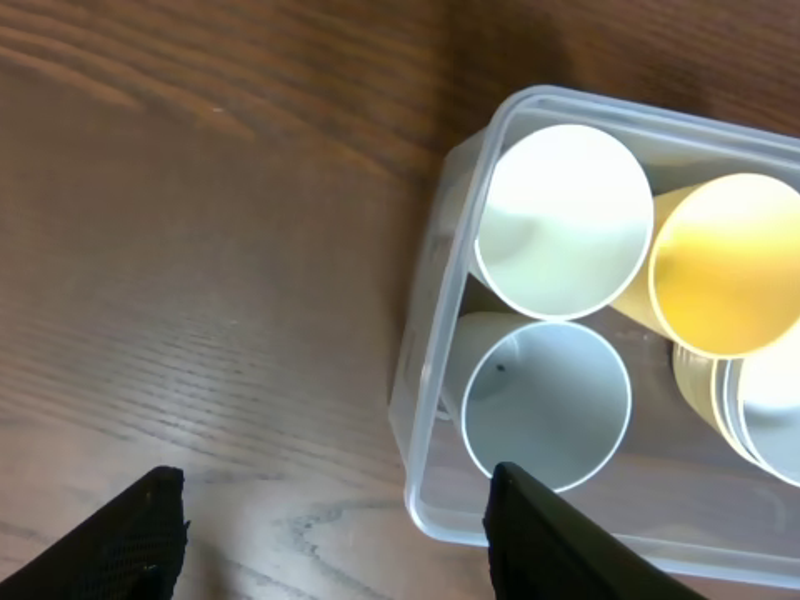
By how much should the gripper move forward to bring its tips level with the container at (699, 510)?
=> ~0.182 meters
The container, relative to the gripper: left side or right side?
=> right
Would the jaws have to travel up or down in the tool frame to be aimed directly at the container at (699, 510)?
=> down
